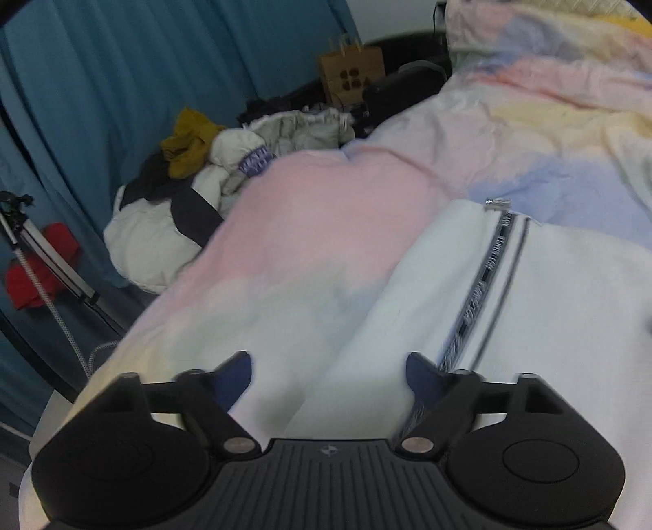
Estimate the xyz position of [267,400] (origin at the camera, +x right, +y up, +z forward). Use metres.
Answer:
(-0.054, -0.101, 0.246)

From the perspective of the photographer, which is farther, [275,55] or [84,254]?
[275,55]

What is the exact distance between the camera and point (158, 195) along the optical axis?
88.6cm

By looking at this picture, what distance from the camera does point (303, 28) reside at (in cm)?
121.4

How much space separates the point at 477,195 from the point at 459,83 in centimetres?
51.7

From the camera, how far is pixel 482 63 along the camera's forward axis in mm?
579

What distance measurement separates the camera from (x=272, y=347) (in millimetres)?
276

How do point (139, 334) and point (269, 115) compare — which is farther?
point (269, 115)

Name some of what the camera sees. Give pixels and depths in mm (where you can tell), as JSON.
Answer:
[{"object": "tripod", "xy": [44, 253]}, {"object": "pastel duvet", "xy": [318, 228], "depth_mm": 325}, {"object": "white ribbed garment", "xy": [549, 309]}, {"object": "blue curtain", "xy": [122, 82], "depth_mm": 852}, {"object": "brown paper bag", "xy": [350, 73], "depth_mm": 1185}]

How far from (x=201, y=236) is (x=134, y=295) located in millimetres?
644

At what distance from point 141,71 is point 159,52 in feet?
0.391

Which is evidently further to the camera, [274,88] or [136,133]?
[274,88]

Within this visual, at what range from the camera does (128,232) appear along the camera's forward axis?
837 millimetres

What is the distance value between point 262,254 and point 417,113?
367 millimetres

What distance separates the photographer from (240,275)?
0.346 metres

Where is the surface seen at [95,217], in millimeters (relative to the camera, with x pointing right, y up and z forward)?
(-997, 271, 998)

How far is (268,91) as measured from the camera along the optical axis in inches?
50.49

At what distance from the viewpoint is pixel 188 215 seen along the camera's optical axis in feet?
2.649
